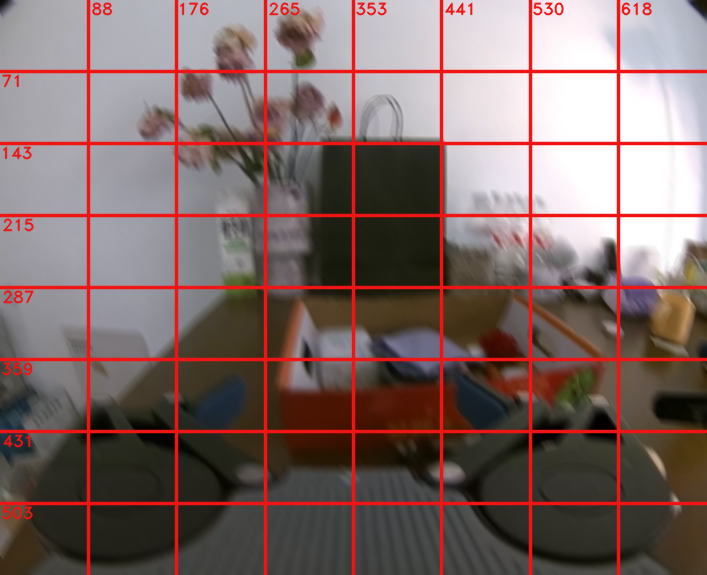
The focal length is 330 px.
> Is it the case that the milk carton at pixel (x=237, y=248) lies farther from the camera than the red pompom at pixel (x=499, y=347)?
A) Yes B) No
A
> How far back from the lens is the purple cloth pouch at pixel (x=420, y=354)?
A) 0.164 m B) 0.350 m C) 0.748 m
B
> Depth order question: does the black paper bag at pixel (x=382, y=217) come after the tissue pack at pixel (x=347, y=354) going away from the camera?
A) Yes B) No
A
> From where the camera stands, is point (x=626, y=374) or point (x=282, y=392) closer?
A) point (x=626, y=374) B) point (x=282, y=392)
B
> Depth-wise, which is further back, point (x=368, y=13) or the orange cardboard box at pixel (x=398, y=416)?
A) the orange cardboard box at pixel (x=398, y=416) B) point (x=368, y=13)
B
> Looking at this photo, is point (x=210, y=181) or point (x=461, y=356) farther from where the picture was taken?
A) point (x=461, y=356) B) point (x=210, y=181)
B
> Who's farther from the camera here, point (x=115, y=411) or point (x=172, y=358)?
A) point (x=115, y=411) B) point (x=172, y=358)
B
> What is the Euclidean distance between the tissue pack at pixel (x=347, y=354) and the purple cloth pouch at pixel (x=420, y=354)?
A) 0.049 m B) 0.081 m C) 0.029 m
B
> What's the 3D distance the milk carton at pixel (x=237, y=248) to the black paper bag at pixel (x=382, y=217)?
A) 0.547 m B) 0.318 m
B
